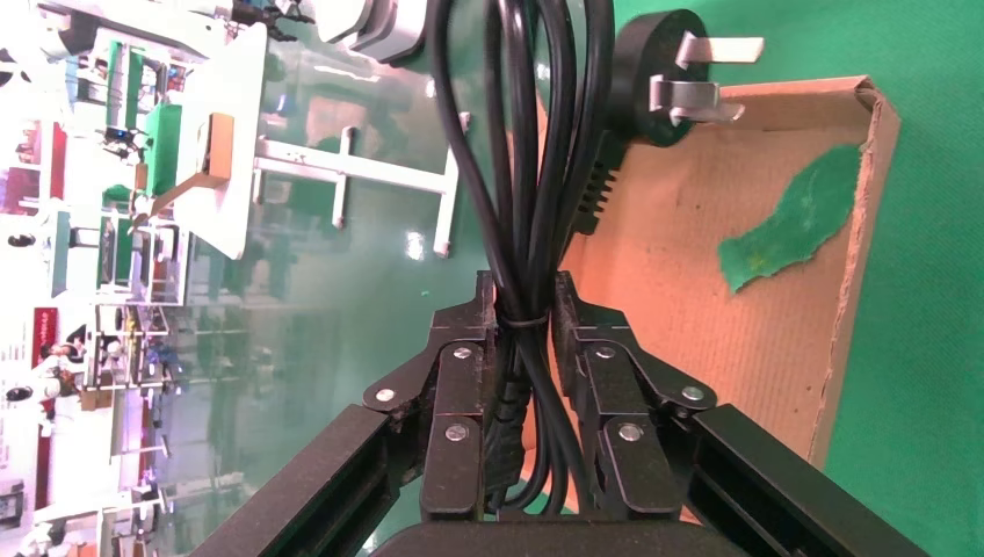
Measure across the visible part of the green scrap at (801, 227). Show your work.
Actual span ≈ 3.1 cm
Edge pixels: (779, 202), (819, 247)
Apparent span = √((819 - 779)² + (247 - 202)²) = 60 px
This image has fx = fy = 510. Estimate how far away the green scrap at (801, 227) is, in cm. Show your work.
Distance = focal length × actual span / apparent span = 510 × 3.1 / 60 = 26.4 cm
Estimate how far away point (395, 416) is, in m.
0.102
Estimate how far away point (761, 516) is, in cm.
8.7
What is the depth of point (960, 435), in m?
0.216
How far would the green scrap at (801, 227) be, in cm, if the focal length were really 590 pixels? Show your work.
Distance = focal length × actual span / apparent span = 590 × 3.1 / 60 = 30.5 cm
